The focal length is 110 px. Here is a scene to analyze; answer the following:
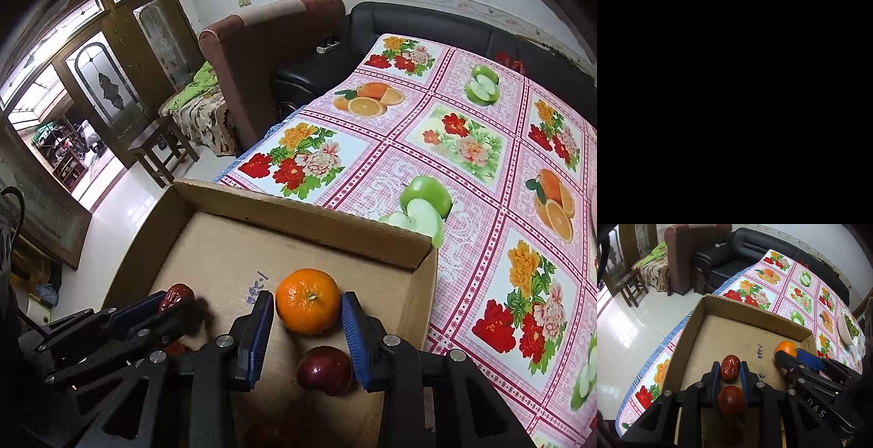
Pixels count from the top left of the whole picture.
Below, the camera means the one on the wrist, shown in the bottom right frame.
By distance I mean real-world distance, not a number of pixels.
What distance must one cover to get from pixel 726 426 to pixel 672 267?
128.5 centimetres

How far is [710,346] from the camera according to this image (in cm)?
14.7

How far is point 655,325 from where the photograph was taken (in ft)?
3.23

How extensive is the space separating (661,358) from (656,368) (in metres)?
0.02

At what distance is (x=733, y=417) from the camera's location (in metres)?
0.11

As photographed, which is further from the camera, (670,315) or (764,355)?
(670,315)

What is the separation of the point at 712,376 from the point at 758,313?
0.11 metres

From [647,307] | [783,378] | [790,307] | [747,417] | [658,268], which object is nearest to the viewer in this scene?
[747,417]

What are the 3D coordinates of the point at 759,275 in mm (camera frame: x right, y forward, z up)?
(85, 254, 174)

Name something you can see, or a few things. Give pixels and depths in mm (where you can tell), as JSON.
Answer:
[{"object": "smooth red fruit", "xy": [730, 399], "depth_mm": 94}, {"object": "wooden stool", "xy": [628, 278]}, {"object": "shallow cardboard box", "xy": [727, 306], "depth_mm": 151}, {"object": "tangerine", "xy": [786, 348], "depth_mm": 134}, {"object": "black sofa", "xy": [752, 248], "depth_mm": 927}, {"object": "wrinkled red date", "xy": [729, 369], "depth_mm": 112}]

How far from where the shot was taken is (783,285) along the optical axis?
0.840 feet

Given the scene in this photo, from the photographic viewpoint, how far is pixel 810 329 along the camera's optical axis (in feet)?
0.67

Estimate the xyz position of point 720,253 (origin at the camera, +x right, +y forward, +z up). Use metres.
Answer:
(-0.102, 0.881, 0.907)

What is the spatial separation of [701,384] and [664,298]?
1.50 m

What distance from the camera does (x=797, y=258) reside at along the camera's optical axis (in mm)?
764

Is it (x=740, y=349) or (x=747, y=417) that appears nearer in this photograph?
(x=747, y=417)

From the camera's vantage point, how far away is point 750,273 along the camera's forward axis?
252 millimetres

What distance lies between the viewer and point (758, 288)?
231 millimetres
